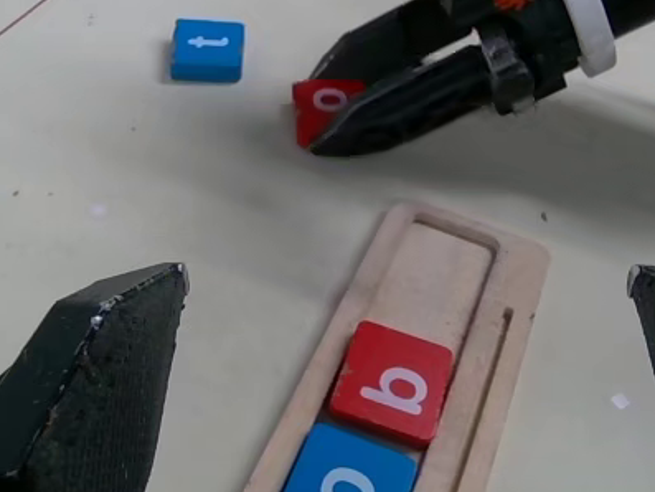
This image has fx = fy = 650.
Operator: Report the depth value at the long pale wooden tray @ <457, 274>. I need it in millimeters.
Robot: 226 mm or so.
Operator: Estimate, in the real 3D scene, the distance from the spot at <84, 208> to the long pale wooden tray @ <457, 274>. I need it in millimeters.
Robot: Close to 135 mm.
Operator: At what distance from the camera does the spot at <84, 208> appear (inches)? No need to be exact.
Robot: Roughly 9 in from the viewpoint.
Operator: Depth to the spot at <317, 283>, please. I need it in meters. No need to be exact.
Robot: The camera is 0.23 m from the spot at <317, 283>.
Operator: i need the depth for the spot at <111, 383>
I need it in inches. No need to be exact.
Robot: I'd estimate 3 in.
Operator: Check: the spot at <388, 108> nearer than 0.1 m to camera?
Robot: no
